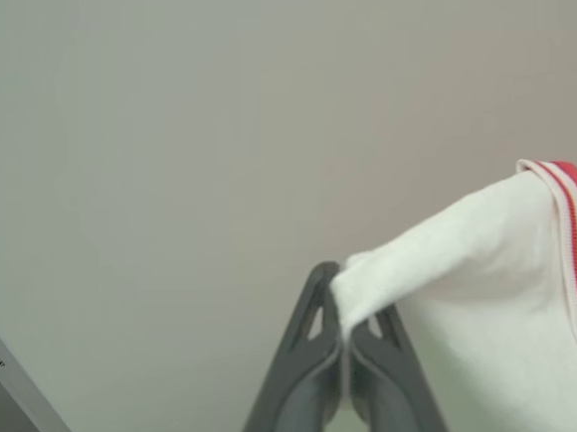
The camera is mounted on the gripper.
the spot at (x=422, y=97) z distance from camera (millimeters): 375
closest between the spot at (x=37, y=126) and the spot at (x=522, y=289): spot at (x=522, y=289)
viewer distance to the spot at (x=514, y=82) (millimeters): 375
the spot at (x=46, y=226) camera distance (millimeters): 401
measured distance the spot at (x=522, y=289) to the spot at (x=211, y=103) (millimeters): 282
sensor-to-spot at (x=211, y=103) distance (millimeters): 368
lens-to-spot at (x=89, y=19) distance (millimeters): 339
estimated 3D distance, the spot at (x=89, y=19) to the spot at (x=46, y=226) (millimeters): 165
